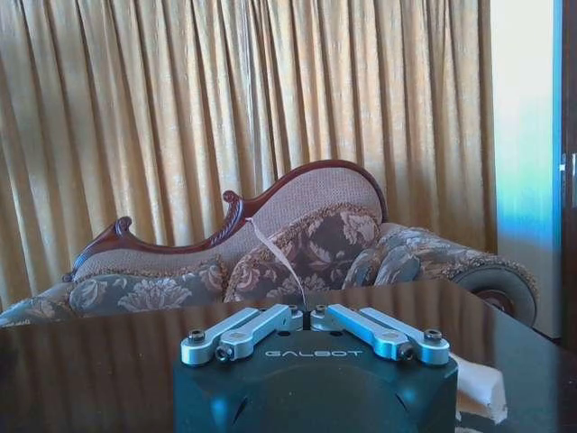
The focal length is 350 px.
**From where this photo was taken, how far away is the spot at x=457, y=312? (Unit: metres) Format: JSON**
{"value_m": 0.55}

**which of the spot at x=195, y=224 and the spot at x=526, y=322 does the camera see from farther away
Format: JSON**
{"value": "spot at x=195, y=224"}

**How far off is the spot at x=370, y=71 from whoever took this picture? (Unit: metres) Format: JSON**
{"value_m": 2.35}

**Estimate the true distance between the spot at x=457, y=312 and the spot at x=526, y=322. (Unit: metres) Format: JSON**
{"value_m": 0.70}

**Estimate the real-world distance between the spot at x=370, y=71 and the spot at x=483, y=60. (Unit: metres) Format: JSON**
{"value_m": 0.77}

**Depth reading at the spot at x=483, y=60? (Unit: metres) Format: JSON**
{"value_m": 2.35}

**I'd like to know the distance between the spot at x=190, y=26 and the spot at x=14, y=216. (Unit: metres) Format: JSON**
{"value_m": 1.68}

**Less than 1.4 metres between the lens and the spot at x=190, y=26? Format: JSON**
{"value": false}

